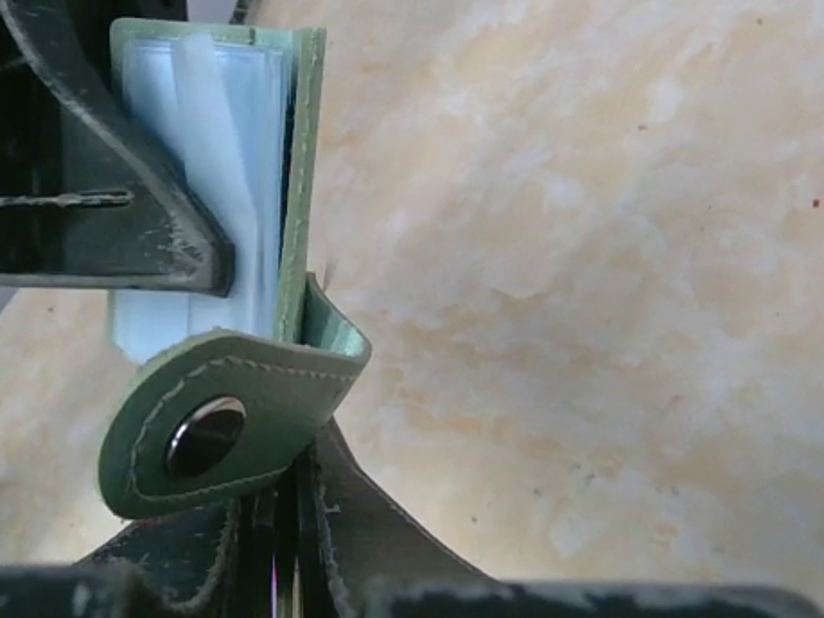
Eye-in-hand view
how far left-right is the card holder at (236, 396) relative to the hand
Report lengths in centimetres.
left 0.4 centimeters
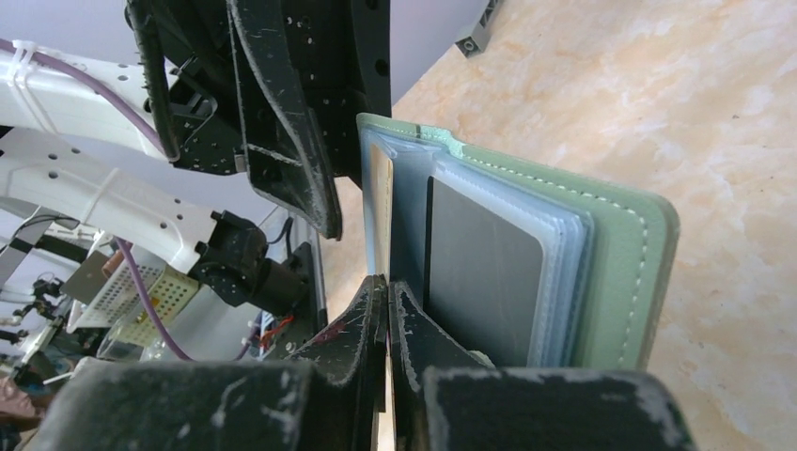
how far left-right is the card holder at (632, 239) relative to the hand
a) left 4.7 centimeters
b) right 4.7 centimeters
b
